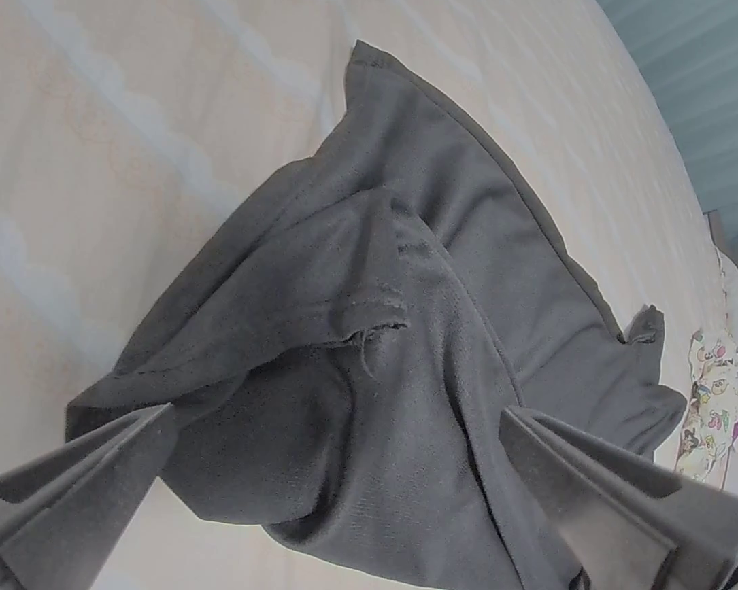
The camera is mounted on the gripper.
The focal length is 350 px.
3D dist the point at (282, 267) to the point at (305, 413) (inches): 2.4
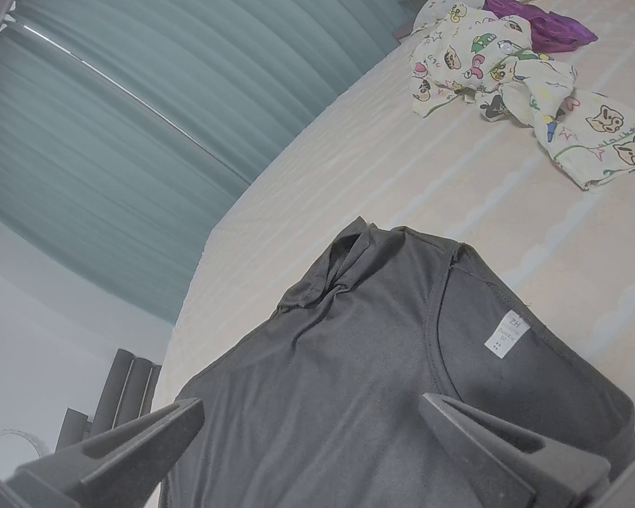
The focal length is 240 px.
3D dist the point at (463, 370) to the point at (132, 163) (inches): 74.6
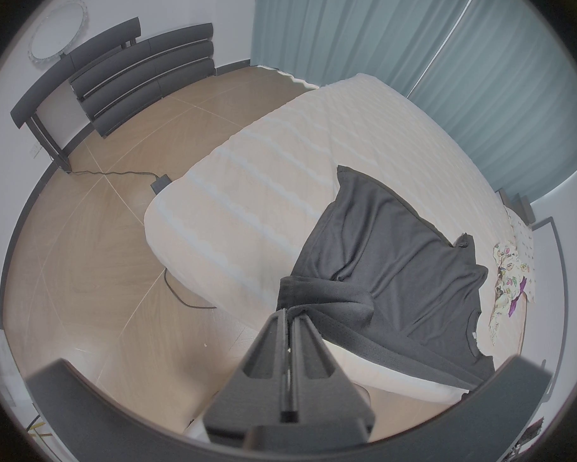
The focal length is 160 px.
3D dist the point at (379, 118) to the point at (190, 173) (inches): 25.2
